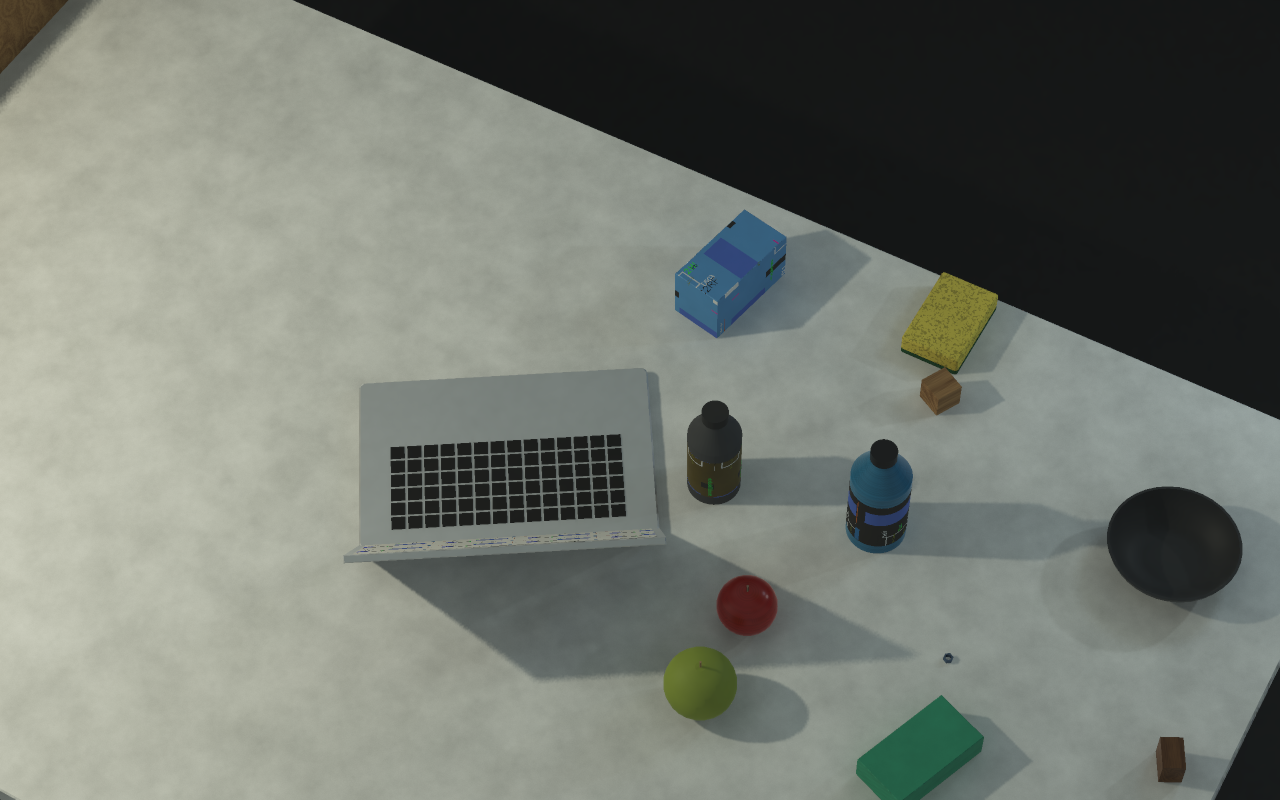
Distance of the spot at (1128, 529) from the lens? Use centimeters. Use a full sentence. The picture puts the spot at (1128, 529) at a depth of 300 cm.
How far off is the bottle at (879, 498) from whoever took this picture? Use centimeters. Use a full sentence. The estimated depth of the bottle at (879, 498) from the camera is 291 cm.
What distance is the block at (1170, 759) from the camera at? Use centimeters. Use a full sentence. In this image, the depth of the block at (1170, 759) is roughly 282 cm.
